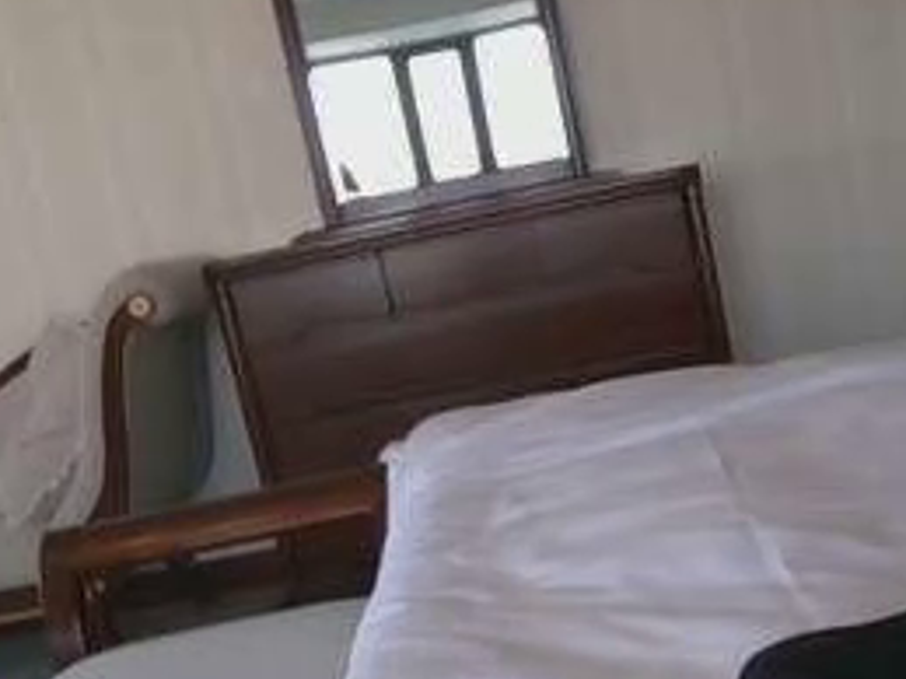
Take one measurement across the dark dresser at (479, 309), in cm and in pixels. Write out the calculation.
Real size ≈ 113.4 cm
Edge pixels: (234, 379), (709, 245)
Apparent size = √((709 - 234)² + (379 - 245)²) = 494 px
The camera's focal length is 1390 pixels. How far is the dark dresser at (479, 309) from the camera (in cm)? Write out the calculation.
Depth = focal length × real size / apparent size = 1390 × 113.4 / 494 = 319.1 cm
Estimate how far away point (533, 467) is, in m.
1.373
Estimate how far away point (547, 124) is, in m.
3.539
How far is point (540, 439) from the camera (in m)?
1.484
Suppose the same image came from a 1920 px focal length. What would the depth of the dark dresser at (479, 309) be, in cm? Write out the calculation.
Depth = focal length × real size / apparent size = 1920 × 113.4 / 494 = 440.7 cm
